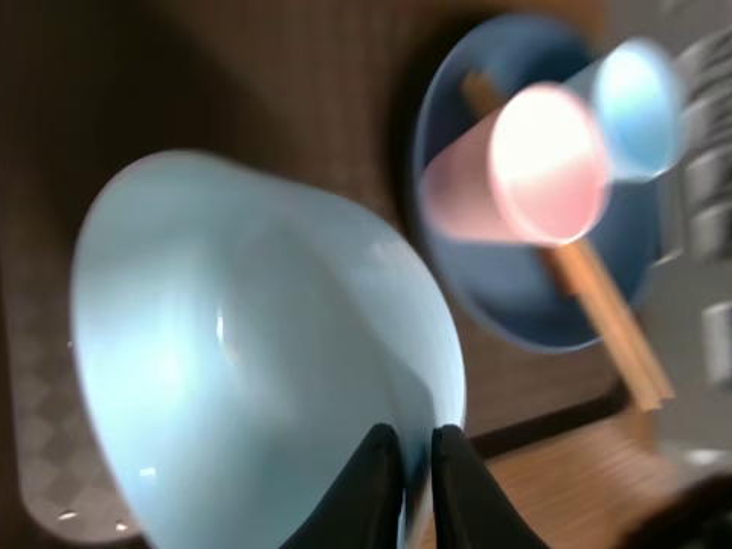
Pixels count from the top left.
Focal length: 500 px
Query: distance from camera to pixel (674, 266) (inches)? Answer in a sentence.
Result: From the lens, pixel (674, 266) is about 14.1 in away.
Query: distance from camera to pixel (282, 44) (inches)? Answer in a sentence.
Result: From the lens, pixel (282, 44) is about 10.8 in away.
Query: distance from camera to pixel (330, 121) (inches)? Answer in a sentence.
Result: From the lens, pixel (330, 121) is about 11.2 in away.
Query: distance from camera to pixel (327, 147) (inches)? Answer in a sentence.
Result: From the lens, pixel (327, 147) is about 11.1 in away.
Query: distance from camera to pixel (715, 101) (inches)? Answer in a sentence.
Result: From the lens, pixel (715, 101) is about 12.8 in away.
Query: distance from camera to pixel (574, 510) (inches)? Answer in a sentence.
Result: From the lens, pixel (574, 510) is about 13.8 in away.
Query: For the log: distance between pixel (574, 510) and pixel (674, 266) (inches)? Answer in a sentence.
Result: The real-world distance between pixel (574, 510) and pixel (674, 266) is approximately 7.8 in.
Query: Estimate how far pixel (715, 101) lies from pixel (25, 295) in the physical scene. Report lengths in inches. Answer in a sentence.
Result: The Euclidean distance from pixel (25, 295) to pixel (715, 101) measures 16.7 in.
